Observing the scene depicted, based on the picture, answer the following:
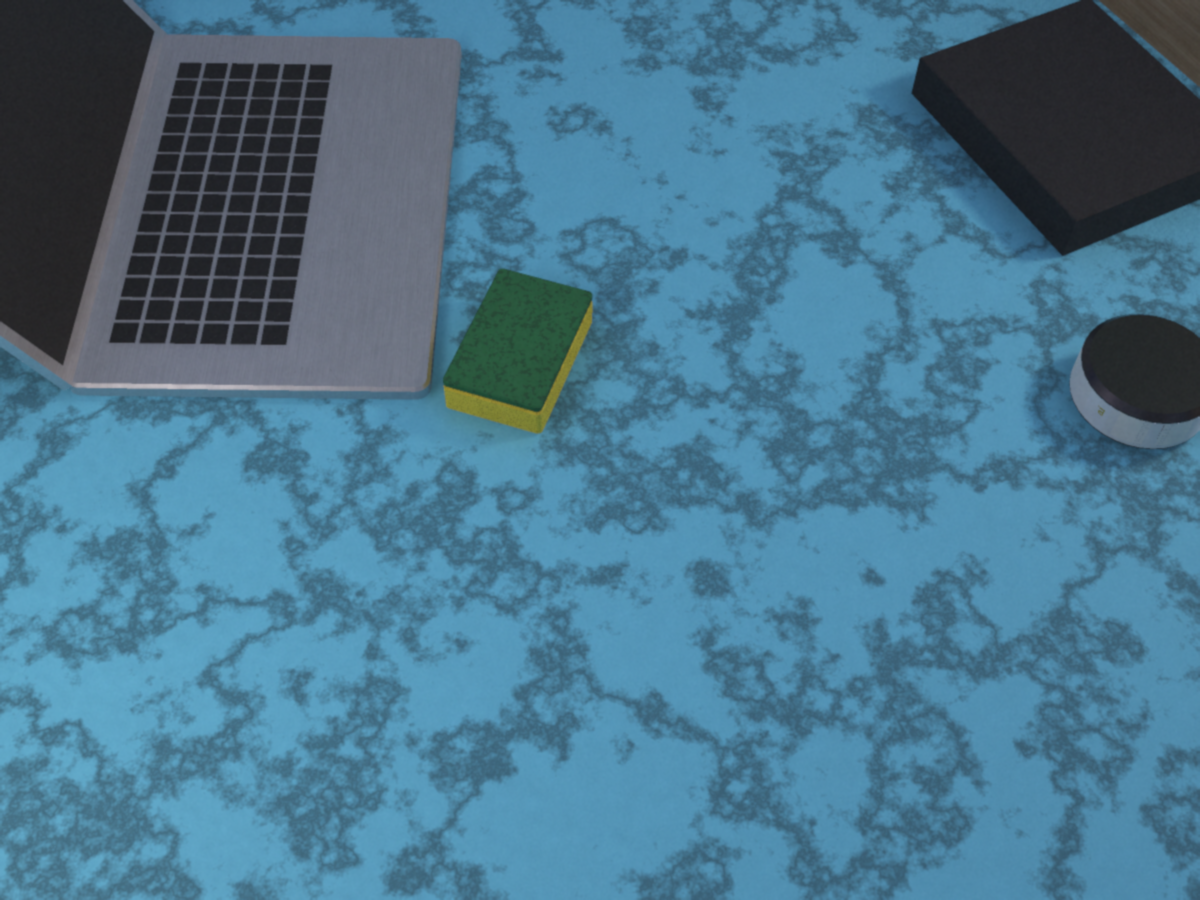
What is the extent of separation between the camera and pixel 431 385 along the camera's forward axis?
933 millimetres

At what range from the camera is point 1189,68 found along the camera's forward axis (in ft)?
4.475

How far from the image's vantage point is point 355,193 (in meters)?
1.015

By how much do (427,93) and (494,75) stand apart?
0.059m

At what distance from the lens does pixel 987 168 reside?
3.426ft

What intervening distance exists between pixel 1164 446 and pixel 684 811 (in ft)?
1.240

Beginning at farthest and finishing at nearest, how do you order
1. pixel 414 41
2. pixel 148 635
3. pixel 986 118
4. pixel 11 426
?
pixel 414 41, pixel 986 118, pixel 11 426, pixel 148 635

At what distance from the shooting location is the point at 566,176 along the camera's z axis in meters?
1.044

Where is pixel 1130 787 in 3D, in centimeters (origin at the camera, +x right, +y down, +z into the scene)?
(28.0, 17.8, 78.7)

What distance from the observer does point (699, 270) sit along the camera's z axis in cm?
99.4

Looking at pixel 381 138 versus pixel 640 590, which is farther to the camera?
pixel 381 138

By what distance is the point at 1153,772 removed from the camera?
0.792m

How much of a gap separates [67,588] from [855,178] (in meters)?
0.586

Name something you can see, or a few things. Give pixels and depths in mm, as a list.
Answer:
- can (1139, 381): 900 mm

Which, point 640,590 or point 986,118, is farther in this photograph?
point 986,118

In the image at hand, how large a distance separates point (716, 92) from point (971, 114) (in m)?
0.185

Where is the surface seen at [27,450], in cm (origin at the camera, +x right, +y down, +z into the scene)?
(-34.7, 0.0, 90.4)

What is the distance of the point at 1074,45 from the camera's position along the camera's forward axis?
1077 millimetres
